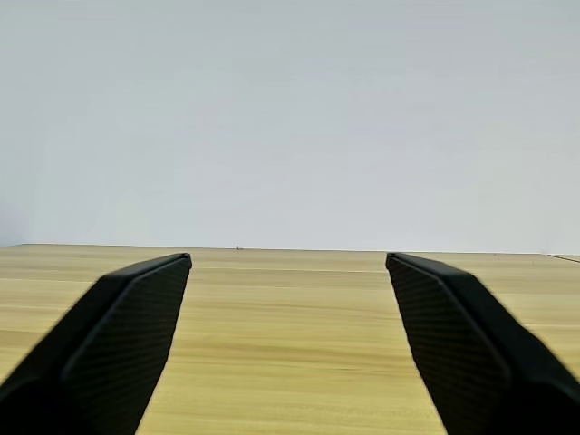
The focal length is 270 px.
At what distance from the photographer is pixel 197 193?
74.5 centimetres

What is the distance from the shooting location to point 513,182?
26.07 inches

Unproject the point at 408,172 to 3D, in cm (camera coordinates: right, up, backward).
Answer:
(29.1, 15.2, -68.4)

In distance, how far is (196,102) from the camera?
0.697 metres

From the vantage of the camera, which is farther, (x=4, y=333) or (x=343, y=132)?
(x=343, y=132)

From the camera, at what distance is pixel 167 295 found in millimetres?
84

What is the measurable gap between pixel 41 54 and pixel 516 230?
4.266 ft

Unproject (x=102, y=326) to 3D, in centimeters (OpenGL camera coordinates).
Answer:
(-3.8, -1.9, -5.6)

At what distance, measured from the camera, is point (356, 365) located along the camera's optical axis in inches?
9.88

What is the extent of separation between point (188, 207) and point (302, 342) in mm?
580

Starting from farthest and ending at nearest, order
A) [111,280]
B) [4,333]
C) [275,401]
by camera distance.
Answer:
[4,333] → [275,401] → [111,280]

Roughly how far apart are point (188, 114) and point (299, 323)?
0.621 metres

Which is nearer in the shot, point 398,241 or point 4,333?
point 4,333

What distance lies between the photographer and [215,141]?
2.341 ft

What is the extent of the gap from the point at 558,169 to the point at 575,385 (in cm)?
85.9

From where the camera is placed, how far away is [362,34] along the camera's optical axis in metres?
0.639

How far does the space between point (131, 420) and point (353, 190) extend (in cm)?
68.9

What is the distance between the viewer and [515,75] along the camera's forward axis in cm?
61.8

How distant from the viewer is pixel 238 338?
0.967 ft

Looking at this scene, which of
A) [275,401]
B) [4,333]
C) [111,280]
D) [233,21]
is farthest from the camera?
[233,21]

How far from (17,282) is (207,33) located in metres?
0.656

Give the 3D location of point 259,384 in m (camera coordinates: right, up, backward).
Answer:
(-0.025, -0.122, -0.224)

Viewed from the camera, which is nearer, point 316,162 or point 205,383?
point 205,383
